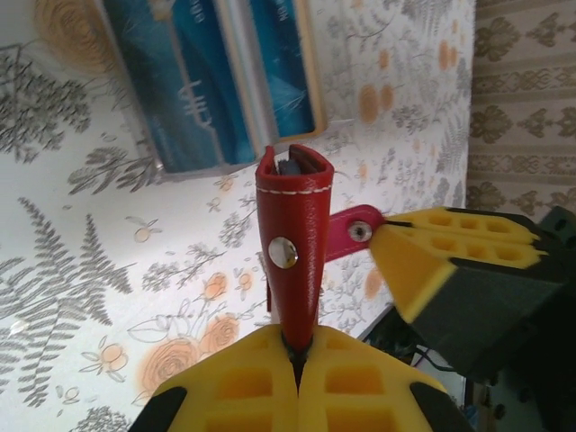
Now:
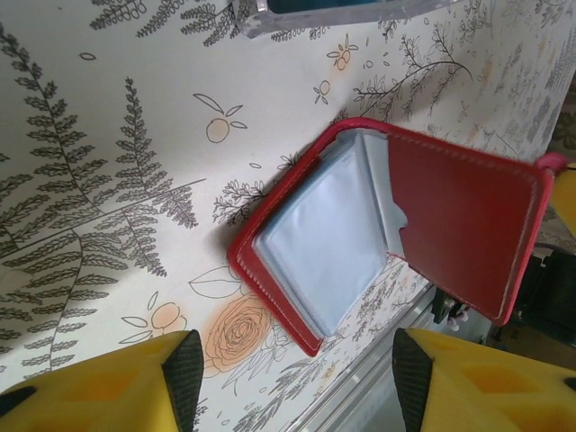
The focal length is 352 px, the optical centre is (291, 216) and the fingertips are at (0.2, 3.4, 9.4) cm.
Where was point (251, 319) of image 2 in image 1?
[179, 360]
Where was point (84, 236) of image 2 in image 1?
[60, 299]
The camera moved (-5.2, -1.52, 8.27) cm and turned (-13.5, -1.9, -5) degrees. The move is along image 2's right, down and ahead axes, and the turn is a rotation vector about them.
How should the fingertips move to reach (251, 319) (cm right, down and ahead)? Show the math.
Match in image 1: (179, 360)
Lens distortion: small
Without the rotation = (179, 360) rotated by (13.5, 1.9, 5) degrees = (190, 260)
Disparity in x = 190 - 251 = -61 px
Pixels from centre = 190 - 291 = -101 px
Depth = (focal length * move right - pixels from centre * move ahead) / disparity = (352 * (-5.2) - (-101) * 8.27) / (-61) = (-1830.4 - (-835.27)) / (-61) = -995.13 / (-61) = 16.3 cm
Right of the camera = (x - centre x) * depth / focal length = (251 - 291) * 16.3 / 352 = -1.9 cm
Down from the camera = (y - centre y) * depth / focal length = (319 - 216) * 16.3 / 352 = 4.8 cm
Offset = (right, down, depth) - fingertips = (-1.9, 4.8, 16.3) - (0.2, 3.4, 9.4) = (-2.1, 1.4, 6.9) cm
Between the fingers? no
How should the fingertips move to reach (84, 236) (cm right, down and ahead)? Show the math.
Match in image 1: (60, 299)
Lens distortion: small
Without the rotation = (60, 299) rotated by (13.5, 1.9, 5) degrees = (78, 195)
Disparity in y = 195 - 236 = -41 px
Pixels from centre = 195 - 216 = -21 px
Depth = (focal length * move down - pixels from centre * move ahead) / disparity = (352 * (-1.52) - (-21) * 8.27) / (-41) = (-535.04 - (-173.67)) / (-41) = -361.37 / (-41) = 8.8 cm
Right of the camera = (x - centre x) * depth / focal length = (84 - 291) * 8.8 / 352 = -5.2 cm
Down from the camera = (y - centre y) * depth / focal length = (236 - 216) * 8.8 / 352 = 0.5 cm
Offset = (right, down, depth) - fingertips = (-5.2, 0.5, 8.8) - (0.2, 3.4, 9.4) = (-5.4, -2.9, -0.6) cm
Between the fingers? no
